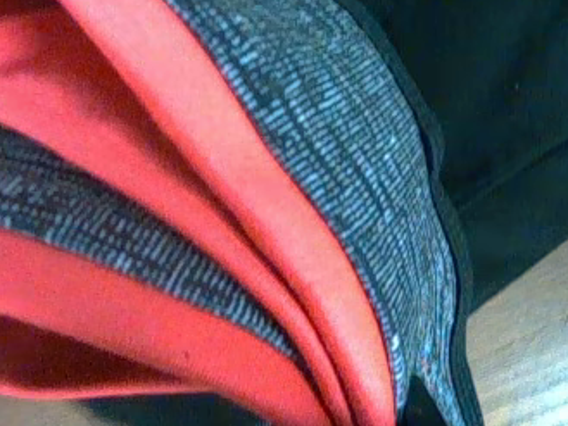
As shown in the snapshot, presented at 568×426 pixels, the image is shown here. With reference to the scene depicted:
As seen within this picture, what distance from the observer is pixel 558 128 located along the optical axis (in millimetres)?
225

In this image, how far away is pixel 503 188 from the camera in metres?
0.225

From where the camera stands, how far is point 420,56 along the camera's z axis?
0.229 m

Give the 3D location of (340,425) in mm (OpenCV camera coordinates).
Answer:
(7, 27, 70)

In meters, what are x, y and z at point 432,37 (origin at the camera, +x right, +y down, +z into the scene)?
(0.063, -0.074, 0.229)

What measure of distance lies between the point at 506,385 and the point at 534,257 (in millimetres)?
63

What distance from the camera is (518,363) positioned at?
0.814 ft

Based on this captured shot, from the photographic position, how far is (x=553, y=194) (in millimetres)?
228

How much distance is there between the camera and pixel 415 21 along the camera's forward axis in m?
0.232

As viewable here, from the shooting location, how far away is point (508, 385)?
0.248 m

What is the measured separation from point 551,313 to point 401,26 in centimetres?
14.8

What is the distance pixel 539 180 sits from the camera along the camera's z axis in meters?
0.227

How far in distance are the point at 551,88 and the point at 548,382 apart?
0.135m

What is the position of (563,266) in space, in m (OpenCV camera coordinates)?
(0.131, 0.025, 0.248)

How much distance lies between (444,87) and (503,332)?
115 mm

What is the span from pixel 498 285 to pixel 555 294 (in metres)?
0.038

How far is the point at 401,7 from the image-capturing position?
0.232m

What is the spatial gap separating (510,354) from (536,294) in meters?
0.031
